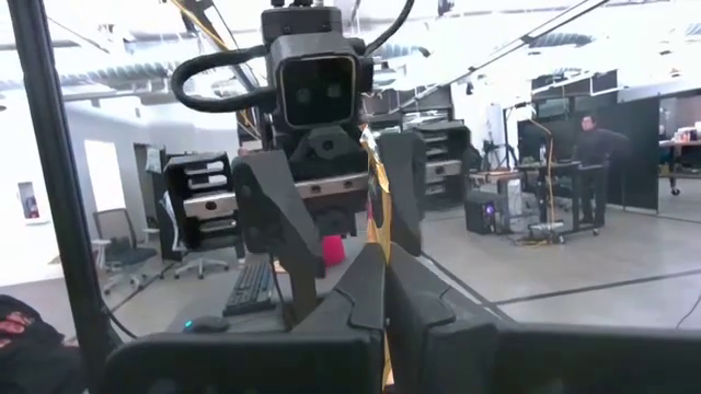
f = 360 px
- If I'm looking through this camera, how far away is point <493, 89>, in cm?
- 502.3 centimeters
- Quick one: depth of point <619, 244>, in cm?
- 393.7 centimeters
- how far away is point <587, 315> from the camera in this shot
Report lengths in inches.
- 101.9 inches
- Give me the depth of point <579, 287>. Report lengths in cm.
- 303.0 centimeters
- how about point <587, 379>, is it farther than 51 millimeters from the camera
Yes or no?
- no
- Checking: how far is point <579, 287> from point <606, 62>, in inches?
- 128.6 inches
